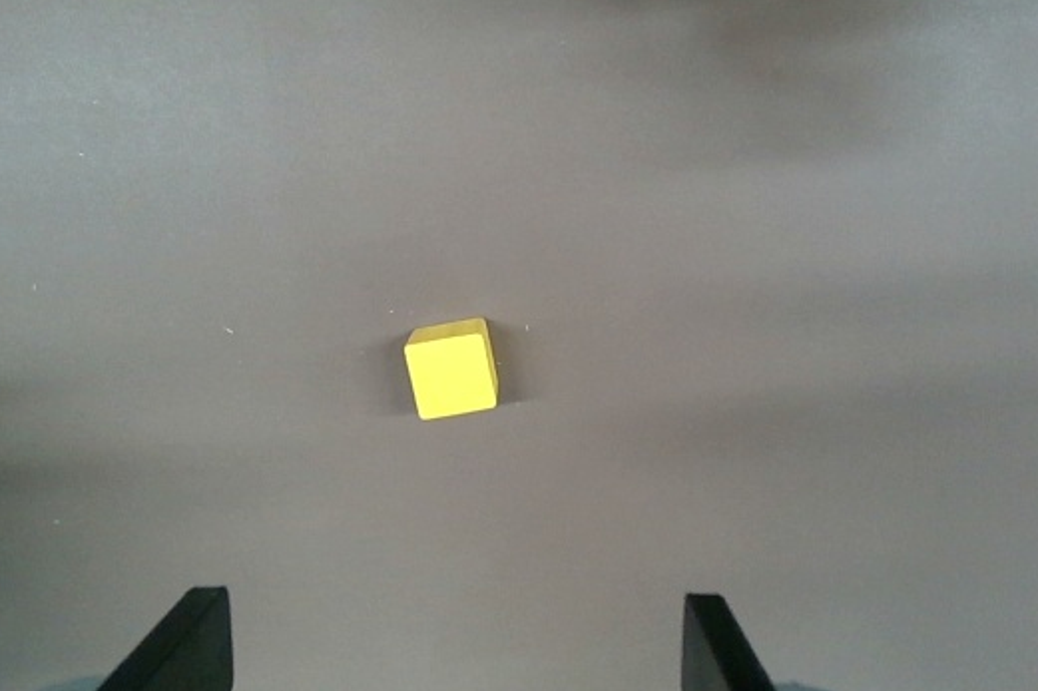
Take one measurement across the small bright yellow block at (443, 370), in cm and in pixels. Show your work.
Actual size: about 5.2 cm
Edge pixels: (411, 376), (493, 361)
Size in pixels = sqrt((493 - 411)^2 + (376 - 361)^2) = 83 px
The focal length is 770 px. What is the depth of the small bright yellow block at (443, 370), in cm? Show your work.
Depth = focal length * actual size / size in pixels = 770 * 5.2 / 83 = 48.2 cm
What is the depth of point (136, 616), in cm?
56.9
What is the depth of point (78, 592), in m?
0.56
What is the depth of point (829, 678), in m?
0.59
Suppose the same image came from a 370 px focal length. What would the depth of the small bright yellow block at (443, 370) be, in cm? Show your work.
Depth = focal length * actual size / size in pixels = 370 * 5.2 / 83 = 23.2 cm
